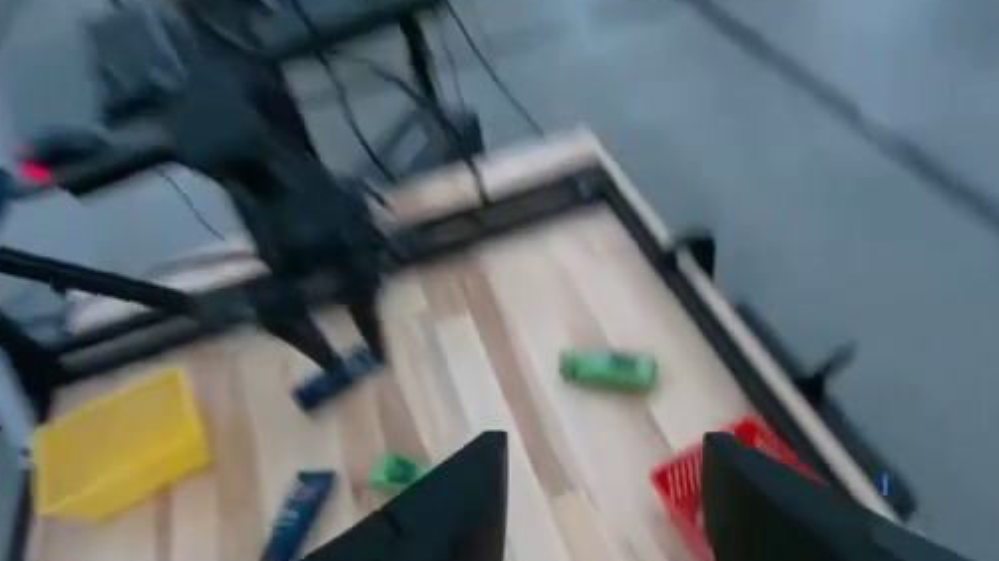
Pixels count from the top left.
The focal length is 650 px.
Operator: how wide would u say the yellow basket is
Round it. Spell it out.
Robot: eleven centimetres
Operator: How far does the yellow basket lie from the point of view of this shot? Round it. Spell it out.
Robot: sixty-seven centimetres
